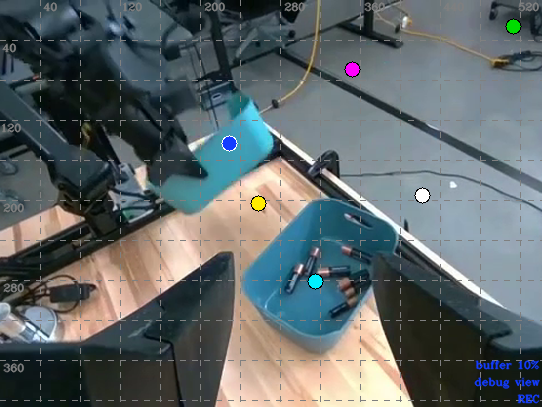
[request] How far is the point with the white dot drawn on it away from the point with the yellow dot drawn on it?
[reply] 1336 millimetres
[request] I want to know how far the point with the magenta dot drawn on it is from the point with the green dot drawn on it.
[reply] 1410 millimetres
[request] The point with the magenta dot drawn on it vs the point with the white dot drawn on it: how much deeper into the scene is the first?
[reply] 1011 millimetres
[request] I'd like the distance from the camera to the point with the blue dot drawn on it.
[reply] 433 millimetres
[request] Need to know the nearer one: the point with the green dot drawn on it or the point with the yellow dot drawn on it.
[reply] the point with the yellow dot drawn on it
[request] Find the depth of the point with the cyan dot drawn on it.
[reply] 555 millimetres
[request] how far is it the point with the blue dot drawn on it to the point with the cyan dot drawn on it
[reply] 252 millimetres
